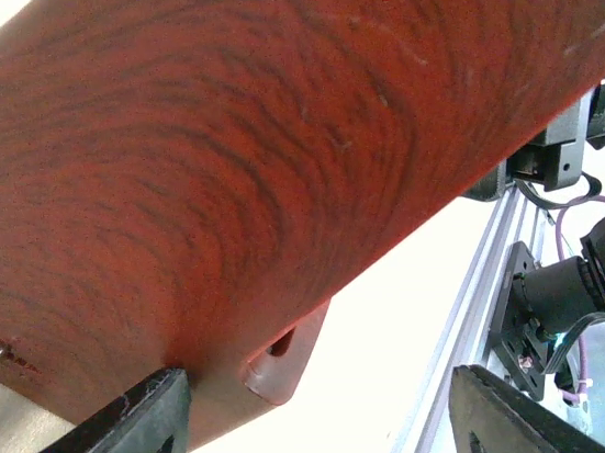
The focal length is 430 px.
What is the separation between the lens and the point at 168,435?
0.084 m

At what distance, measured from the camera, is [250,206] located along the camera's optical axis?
0.071 metres

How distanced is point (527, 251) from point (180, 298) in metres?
0.486

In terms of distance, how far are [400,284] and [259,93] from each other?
0.238 metres

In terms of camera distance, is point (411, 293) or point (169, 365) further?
point (411, 293)

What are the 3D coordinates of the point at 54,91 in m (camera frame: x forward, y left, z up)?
(0.067, 0.038, 0.021)

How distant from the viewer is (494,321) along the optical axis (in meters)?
0.351

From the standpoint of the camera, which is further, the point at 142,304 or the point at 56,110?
the point at 142,304

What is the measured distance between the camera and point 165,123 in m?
0.066

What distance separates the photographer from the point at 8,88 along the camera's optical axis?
0.068m

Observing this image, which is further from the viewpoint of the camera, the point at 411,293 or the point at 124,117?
the point at 411,293

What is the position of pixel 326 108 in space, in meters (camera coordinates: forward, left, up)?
(0.060, -0.003, 0.017)

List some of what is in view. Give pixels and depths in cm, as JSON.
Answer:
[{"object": "metronome", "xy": [235, 161], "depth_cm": 6.7}]

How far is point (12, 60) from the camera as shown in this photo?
6.5 cm

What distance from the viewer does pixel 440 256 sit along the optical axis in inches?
13.46

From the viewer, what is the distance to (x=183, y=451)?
0.093 meters

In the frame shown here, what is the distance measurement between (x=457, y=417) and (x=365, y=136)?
67 millimetres

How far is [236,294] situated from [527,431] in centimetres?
5.4
